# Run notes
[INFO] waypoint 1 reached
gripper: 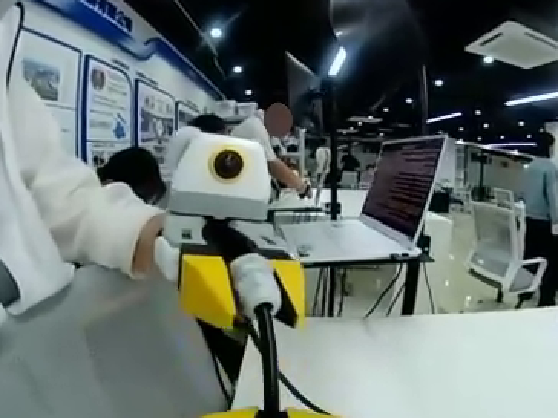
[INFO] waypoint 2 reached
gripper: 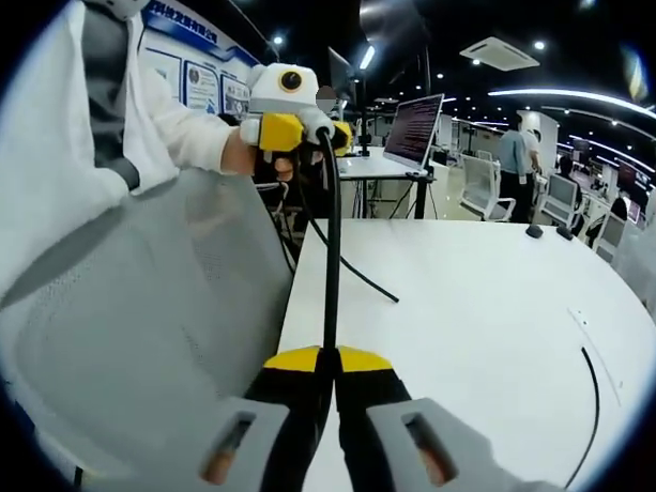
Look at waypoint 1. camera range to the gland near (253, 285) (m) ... 0.15
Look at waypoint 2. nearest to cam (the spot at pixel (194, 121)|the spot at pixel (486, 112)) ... spot at pixel (194, 121)
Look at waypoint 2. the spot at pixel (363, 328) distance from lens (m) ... 0.31
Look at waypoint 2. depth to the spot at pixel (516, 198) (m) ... 1.93
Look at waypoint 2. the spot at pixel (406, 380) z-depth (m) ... 0.23
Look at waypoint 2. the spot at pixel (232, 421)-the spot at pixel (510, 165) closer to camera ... spot at pixel (232, 421)
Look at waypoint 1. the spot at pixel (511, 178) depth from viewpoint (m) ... 4.92
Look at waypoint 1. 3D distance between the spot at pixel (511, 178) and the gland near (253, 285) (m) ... 6.49
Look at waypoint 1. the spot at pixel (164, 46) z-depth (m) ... 2.97
